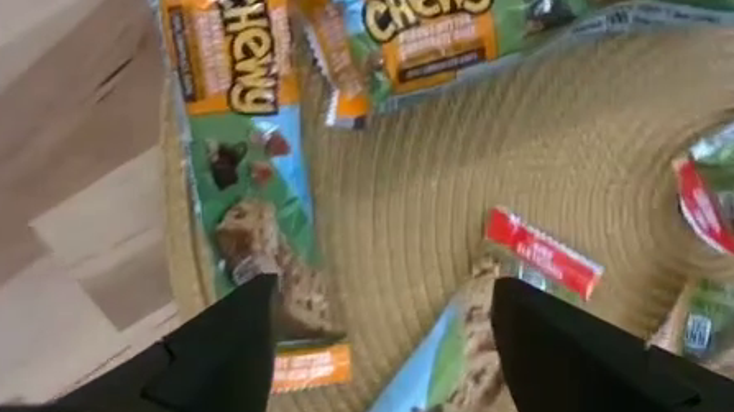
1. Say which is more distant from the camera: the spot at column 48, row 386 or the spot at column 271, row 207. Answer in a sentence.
In terms of distance to the camera, between the spot at column 48, row 386 and the spot at column 271, row 207 the larger belongs to the spot at column 48, row 386.
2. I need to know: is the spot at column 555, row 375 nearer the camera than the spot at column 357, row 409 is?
yes
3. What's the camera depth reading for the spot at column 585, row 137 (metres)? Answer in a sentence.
From the viewpoint of this photo, the spot at column 585, row 137 is 0.176 meters away.
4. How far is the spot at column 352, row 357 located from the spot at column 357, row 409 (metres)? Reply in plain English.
Straight-line distance, the spot at column 352, row 357 to the spot at column 357, row 409: 0.022 meters.
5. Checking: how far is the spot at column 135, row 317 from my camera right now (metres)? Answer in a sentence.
The image puts the spot at column 135, row 317 at a depth of 0.171 meters.
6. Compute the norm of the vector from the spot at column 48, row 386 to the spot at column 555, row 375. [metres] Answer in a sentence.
Going straight from the spot at column 48, row 386 to the spot at column 555, row 375 covers 0.170 meters.
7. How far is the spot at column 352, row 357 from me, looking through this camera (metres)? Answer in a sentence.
The estimated depth of the spot at column 352, row 357 from the camera is 0.184 meters.
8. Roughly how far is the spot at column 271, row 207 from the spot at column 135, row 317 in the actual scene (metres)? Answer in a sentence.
As the crow flies, the spot at column 271, row 207 to the spot at column 135, row 317 is 0.063 meters.
